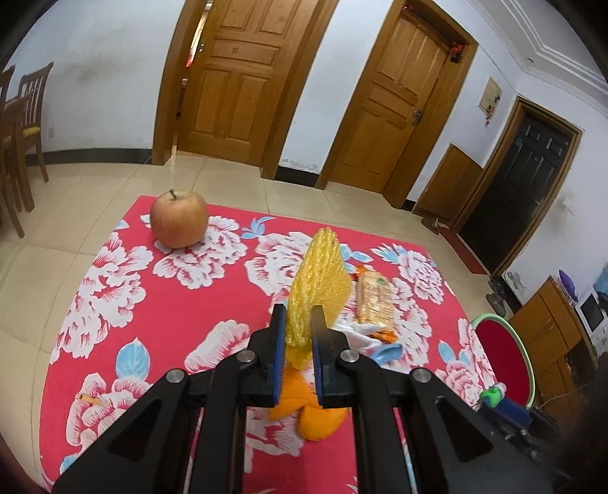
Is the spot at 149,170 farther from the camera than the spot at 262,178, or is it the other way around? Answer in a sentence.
The more distant is the spot at 262,178.
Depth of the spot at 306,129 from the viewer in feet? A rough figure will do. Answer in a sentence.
The spot at 306,129 sits about 5 feet away.
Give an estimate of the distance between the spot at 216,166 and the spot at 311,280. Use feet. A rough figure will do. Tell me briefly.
Estimated: 6 feet.
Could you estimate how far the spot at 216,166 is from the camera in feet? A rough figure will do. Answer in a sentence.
That's 5 feet.
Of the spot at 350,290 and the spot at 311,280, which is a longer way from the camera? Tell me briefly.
Farther: the spot at 350,290
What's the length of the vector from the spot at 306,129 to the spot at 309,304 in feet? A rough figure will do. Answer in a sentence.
I'd say 6 feet.
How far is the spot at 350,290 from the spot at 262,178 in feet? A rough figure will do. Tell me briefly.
roughly 6 feet
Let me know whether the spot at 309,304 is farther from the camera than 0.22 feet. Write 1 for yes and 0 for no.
1
